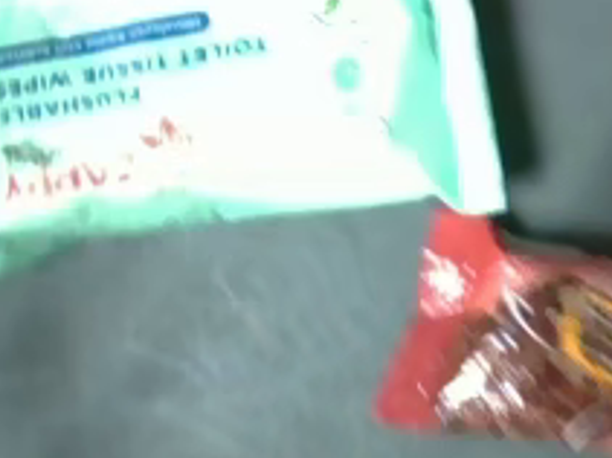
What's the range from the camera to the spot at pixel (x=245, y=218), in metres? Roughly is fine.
~0.23 m
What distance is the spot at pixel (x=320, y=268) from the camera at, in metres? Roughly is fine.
~0.23 m
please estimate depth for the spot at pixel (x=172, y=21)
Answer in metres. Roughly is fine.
~0.21 m
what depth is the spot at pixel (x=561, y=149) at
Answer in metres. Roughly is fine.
~0.21 m
